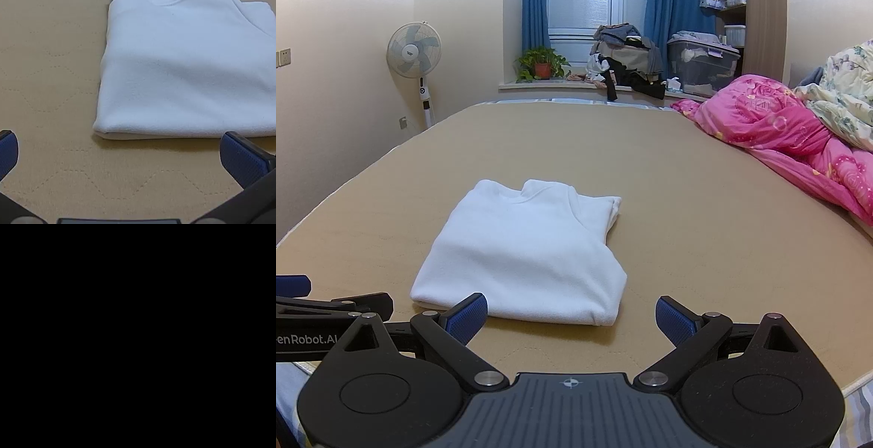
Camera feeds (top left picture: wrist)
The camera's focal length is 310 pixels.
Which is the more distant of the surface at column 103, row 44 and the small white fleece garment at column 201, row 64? surface at column 103, row 44
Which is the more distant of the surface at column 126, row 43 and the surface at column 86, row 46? surface at column 86, row 46
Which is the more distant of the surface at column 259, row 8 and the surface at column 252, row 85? surface at column 259, row 8
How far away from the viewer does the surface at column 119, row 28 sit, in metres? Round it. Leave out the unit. 0.34
